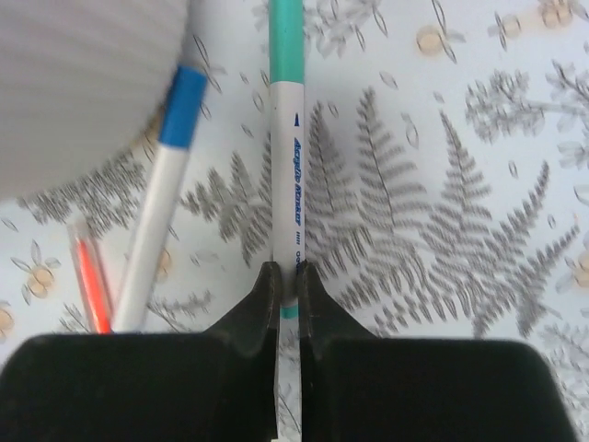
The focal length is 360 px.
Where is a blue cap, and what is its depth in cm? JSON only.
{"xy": [182, 108], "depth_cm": 13.6}
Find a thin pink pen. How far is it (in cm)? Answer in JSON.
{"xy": [90, 285], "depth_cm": 16.2}
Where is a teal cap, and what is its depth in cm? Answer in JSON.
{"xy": [286, 46], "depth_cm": 12.8}
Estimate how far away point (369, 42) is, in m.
0.131
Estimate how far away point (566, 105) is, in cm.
12.8
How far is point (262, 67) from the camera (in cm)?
13.7
